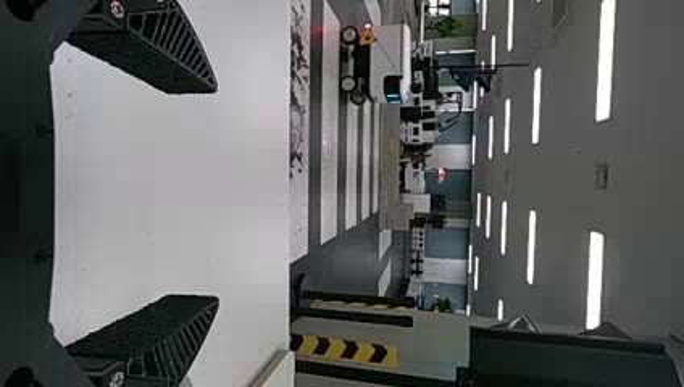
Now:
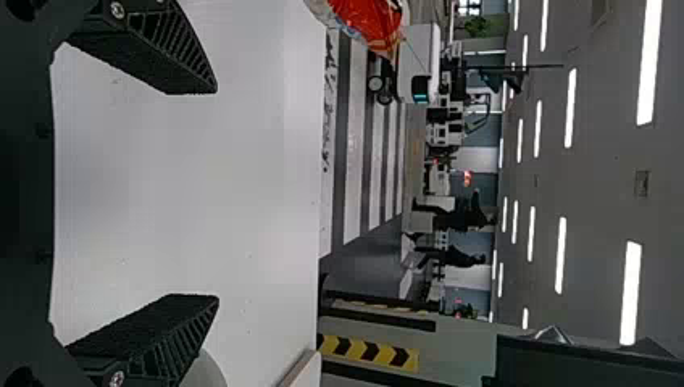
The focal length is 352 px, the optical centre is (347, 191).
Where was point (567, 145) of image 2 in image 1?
[534, 142]
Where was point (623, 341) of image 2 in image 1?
[589, 326]
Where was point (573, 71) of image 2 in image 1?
[538, 70]
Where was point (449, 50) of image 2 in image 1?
[420, 50]
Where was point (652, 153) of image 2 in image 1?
[611, 148]
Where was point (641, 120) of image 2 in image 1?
[599, 116]
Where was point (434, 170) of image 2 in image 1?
[409, 168]
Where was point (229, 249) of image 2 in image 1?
[195, 253]
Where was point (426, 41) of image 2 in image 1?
[397, 41]
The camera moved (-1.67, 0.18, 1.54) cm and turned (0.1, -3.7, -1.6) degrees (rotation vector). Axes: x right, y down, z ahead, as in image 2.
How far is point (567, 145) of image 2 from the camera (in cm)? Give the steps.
Same point in image 1: (534, 142)
Lens distortion: small
Corrected for the turn = (534, 142) rotated by (-0.1, 3.7, 1.6) degrees = (566, 147)
Shift in y = 147 - 145 = 2 px, too small to triangulate
Depth by eye ≈ 571.2 cm
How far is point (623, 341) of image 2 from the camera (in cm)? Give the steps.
Same point in image 1: (589, 326)
Lens distortion: small
Corrected for the turn = (589, 326) rotated by (-0.1, 3.7, 1.6) degrees = (620, 341)
Shift in x = 620 - 623 = -3 px, too small to triangulate
Depth by eye ≈ 349.7 cm
